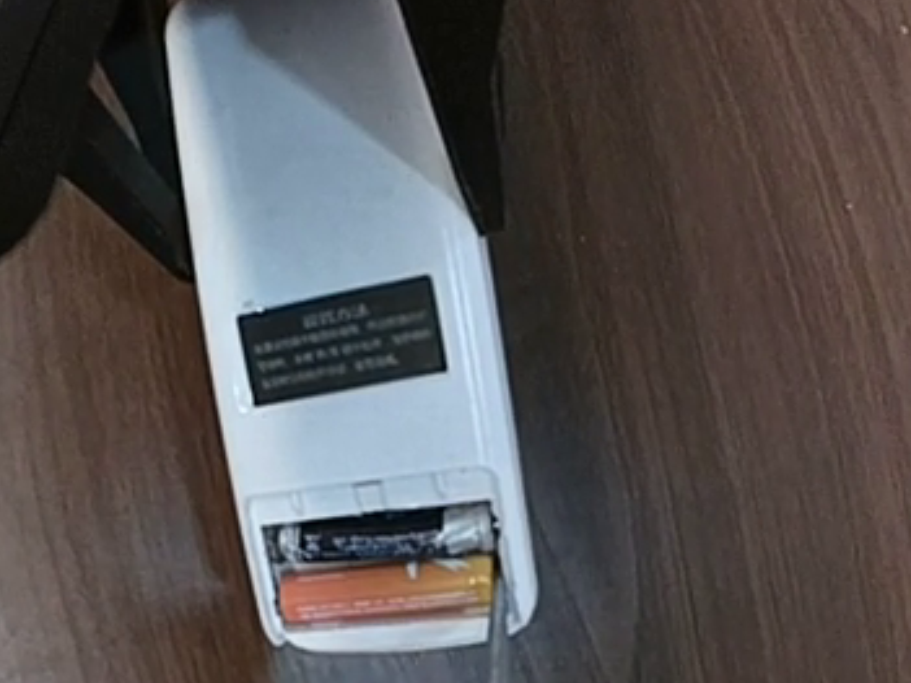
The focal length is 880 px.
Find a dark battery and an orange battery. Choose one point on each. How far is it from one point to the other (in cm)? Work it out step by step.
Dark battery: pixel (463, 528), depth ≈ 15.7 cm
Orange battery: pixel (424, 588), depth ≈ 16.1 cm
Difference across the image ≈ 1.3 cm
Depth difference = 16.1 - 15.7 = 0.4 cm
Straight-line distance = sqrt(difference across the image^2 + depth difference^2) = sqrt(1.3^2 + 0.4^2) = 1.4 cm
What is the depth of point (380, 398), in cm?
15.1
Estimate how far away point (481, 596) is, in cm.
15.9
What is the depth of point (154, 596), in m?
0.229
